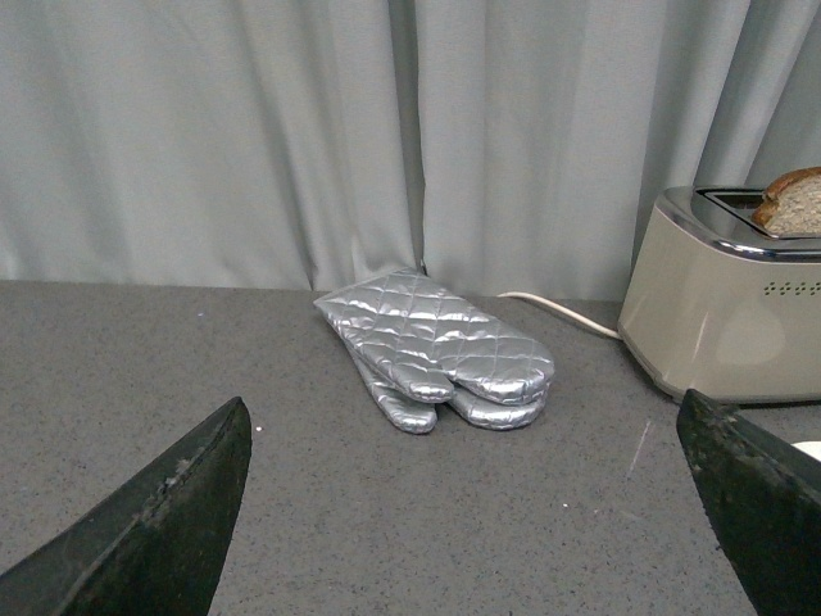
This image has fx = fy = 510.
### Say whether the toaster is less than 20 cm from the pincer tips. Write 1 for yes and 0 for no.
0

